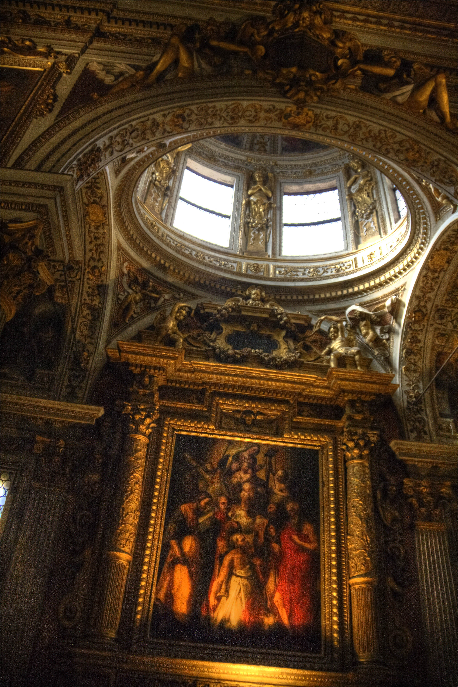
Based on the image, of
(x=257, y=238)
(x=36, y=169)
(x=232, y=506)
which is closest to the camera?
(x=36, y=169)

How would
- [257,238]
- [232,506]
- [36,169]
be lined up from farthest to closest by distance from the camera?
[257,238] > [232,506] > [36,169]

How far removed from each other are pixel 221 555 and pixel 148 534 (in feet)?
4.03

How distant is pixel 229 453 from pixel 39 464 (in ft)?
10.7

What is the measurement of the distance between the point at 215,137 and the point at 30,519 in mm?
10097

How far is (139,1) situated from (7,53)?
2.01 metres

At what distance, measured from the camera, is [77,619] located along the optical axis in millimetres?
9891

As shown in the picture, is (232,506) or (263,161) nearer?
(232,506)

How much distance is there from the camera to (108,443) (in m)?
11.6

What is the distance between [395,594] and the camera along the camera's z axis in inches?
421

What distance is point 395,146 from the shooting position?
10.3 meters

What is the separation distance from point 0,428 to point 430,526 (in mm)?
7396

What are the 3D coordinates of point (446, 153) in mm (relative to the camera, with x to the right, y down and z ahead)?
(3232, -2819, 9906)

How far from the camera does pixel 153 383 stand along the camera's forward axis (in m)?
12.1

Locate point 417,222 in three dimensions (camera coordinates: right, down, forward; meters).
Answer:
(3.49, -2.23, 12.33)

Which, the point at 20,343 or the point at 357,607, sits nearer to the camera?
the point at 357,607

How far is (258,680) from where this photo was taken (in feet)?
31.5

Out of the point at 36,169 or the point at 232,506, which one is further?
the point at 232,506

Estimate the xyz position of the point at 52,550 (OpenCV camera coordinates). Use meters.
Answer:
(-2.72, 3.20, 10.28)

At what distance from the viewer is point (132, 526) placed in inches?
419

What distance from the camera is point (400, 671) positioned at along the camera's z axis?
9766 mm

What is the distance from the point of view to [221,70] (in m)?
9.80

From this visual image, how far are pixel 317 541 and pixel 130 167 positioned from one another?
7.27 metres
